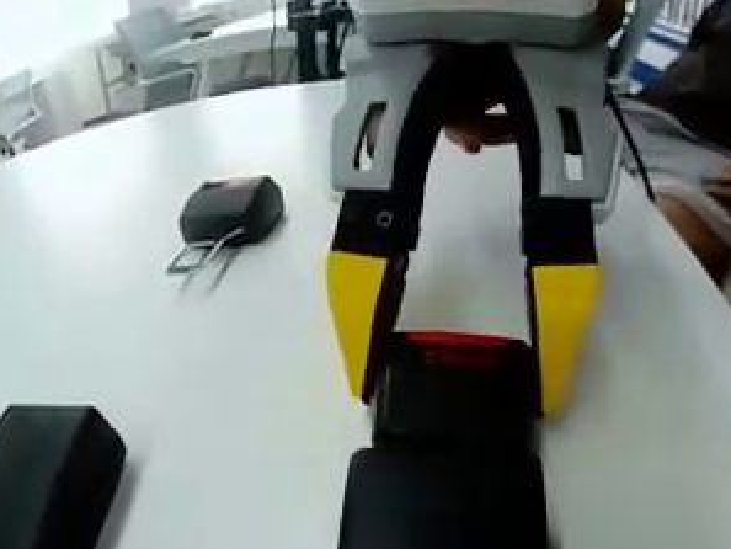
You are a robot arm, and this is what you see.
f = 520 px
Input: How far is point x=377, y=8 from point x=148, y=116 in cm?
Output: 57.8 cm
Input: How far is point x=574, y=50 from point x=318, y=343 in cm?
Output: 14.9 cm
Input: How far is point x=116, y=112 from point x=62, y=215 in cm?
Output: 462.3 cm
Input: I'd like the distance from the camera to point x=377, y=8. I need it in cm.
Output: 15.9 cm
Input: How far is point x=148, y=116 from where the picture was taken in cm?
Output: 64.1 cm
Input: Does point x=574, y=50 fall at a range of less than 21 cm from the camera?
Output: Yes
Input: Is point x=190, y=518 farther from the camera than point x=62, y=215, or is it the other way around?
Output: Point x=62, y=215
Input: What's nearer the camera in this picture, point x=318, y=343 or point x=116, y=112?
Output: Point x=318, y=343
